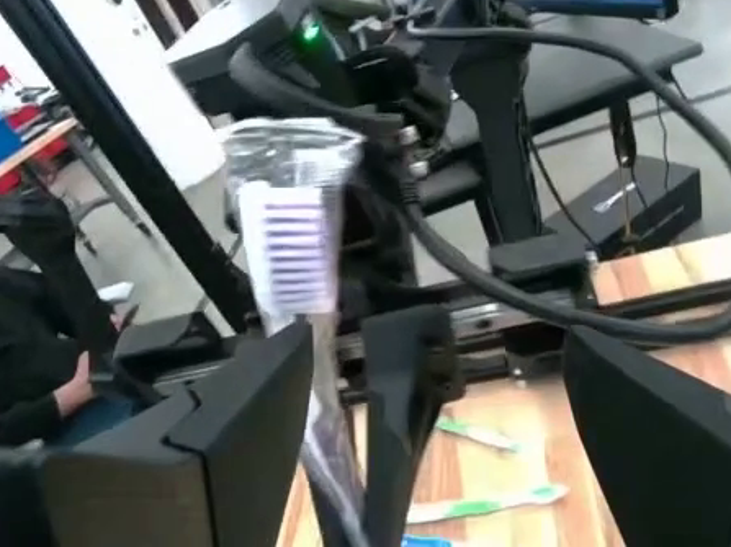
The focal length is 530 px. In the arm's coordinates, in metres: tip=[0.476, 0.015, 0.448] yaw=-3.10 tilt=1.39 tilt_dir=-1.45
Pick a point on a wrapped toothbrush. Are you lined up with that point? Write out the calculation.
Wrapped toothbrush: pixel (291, 237)
Spot straight below the gripper: below the image
Offset right in the image ~ -0.022 m
Offset up in the image ~ 0.012 m
Image right, in the arm's axes = (cos(yaw), sin(yaw)) = (cos(-3.10), sin(-3.10)) = (-0.999, -0.042)
Image up, in the arm's axes = (-sin(yaw), cos(yaw)) = (0.042, -0.999)
Move = offset right * image right + offset up * image up = -0.022 * (-0.999, -0.042) + 0.012 * (0.042, -0.999) = (0.022, -0.011) m
Goal = tip + move = (0.476, 0.015) + (0.022, -0.011) = (0.498, 0.004) m
Length of the move = sqrt(0.022**2 + (-0.011)**2) = 0.025 m
Lined up (within 0.02 m)? 0.025 >= 0.02, so no
